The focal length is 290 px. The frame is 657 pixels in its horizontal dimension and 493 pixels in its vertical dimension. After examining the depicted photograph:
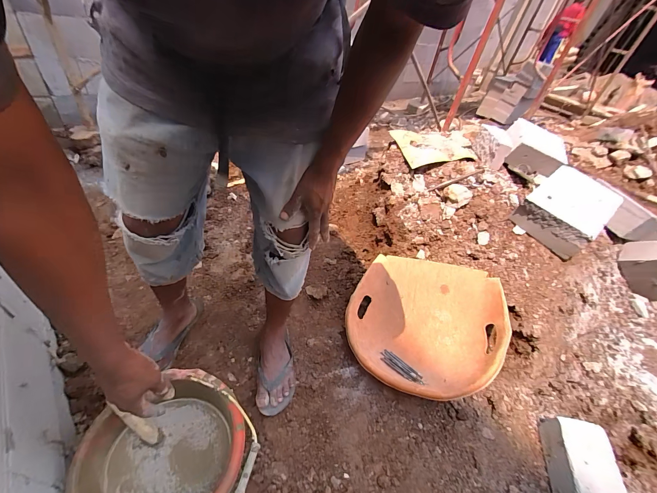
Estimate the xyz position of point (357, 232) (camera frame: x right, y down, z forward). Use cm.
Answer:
(12.9, -6.2, 130.1)

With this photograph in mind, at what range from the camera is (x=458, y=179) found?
1.124 metres

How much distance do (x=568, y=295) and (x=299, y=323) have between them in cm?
82.7

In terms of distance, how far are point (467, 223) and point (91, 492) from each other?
1.165 metres

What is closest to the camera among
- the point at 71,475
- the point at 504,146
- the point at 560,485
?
the point at 71,475

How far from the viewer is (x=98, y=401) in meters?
0.757

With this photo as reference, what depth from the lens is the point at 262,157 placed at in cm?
49.5

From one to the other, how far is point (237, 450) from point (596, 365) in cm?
97.6

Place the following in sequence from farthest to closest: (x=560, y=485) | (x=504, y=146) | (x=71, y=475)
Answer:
(x=504, y=146) → (x=560, y=485) → (x=71, y=475)

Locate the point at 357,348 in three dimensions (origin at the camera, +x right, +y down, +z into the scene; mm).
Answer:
(84, 297, 859)

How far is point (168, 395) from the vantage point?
467 mm

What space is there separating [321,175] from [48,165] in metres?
0.356

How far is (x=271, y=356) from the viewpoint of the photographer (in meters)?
0.809

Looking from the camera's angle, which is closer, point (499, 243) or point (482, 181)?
point (499, 243)

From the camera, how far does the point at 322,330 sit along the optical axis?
38.30 inches

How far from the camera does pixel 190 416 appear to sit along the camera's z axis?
0.652m

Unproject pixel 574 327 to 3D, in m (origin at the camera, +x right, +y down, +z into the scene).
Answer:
(0.717, 0.237, 0.858)

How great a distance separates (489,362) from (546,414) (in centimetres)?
25.4

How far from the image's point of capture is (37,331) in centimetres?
73.1

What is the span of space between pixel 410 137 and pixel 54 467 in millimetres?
1391

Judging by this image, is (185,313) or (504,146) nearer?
(185,313)

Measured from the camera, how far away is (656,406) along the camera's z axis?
766 millimetres

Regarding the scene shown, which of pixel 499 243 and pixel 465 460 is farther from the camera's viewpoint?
pixel 499 243
